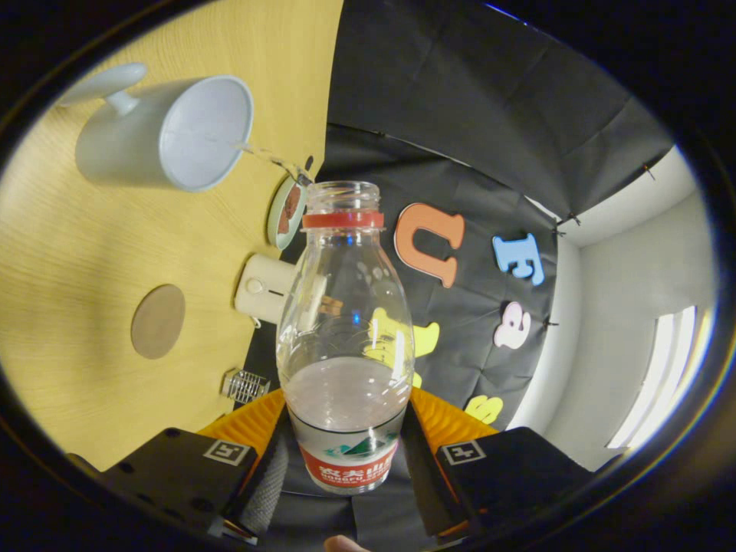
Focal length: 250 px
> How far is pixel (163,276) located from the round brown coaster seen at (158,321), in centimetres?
Approx. 7.1 cm
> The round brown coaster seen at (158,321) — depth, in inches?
Approx. 9.4 in
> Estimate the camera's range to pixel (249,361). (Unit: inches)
Approx. 27.4 in
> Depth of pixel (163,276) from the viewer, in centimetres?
Approx. 23.9 cm
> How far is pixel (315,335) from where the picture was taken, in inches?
Approx. 3.5 in
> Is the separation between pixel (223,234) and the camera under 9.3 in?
No
